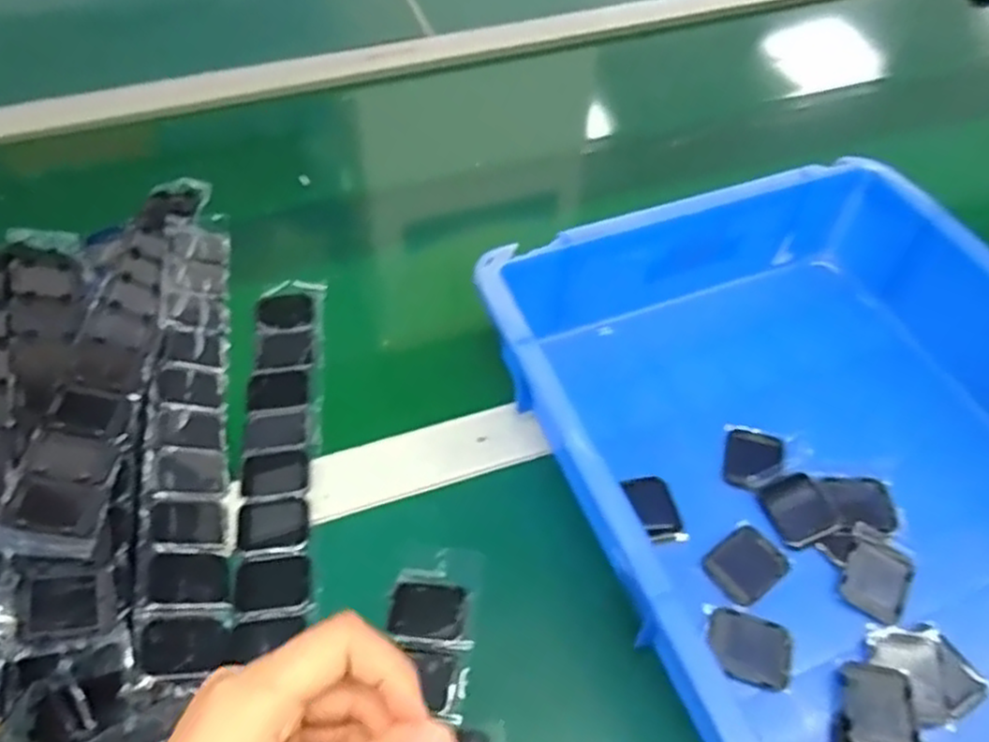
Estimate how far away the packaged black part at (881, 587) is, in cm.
38.7
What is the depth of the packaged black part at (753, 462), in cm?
43.2
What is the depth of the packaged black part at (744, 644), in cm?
36.2
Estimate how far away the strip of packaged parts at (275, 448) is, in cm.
45.0
